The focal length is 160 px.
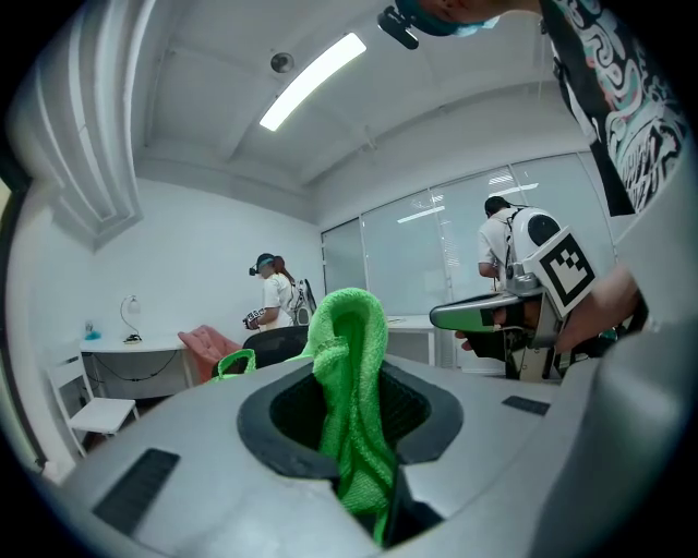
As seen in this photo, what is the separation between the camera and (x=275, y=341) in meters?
0.491

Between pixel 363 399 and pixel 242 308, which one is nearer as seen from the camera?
pixel 363 399

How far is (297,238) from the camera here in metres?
2.847

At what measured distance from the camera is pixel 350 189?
2.760m

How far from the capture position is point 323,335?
0.090 metres

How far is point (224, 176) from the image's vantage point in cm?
193.1

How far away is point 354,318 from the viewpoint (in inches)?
3.99

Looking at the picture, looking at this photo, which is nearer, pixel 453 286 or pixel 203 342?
pixel 203 342

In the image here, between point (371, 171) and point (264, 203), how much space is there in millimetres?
1868

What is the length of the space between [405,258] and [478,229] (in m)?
0.978

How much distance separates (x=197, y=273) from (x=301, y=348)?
1.957 meters

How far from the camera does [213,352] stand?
115.0 centimetres

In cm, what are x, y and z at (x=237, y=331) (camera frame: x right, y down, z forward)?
(-140.3, 73.7, 181.6)

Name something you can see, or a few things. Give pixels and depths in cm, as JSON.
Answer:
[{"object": "cloth", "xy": [352, 403], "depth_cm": 8.8}]

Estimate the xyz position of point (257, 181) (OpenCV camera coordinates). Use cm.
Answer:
(-151.1, -159.4, 237.8)

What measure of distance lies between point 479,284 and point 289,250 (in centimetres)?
276.5

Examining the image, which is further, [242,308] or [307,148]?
[307,148]

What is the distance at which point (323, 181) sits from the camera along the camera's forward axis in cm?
322.8
